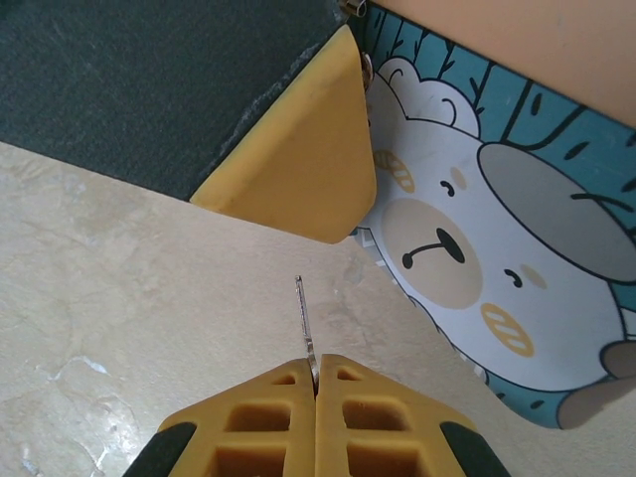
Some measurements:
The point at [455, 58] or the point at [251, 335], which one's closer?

the point at [455, 58]

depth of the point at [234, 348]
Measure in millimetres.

around 182 mm

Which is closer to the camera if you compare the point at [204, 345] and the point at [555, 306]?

the point at [555, 306]

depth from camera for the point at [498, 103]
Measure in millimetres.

around 67 mm

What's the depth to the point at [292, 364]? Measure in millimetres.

around 87 mm

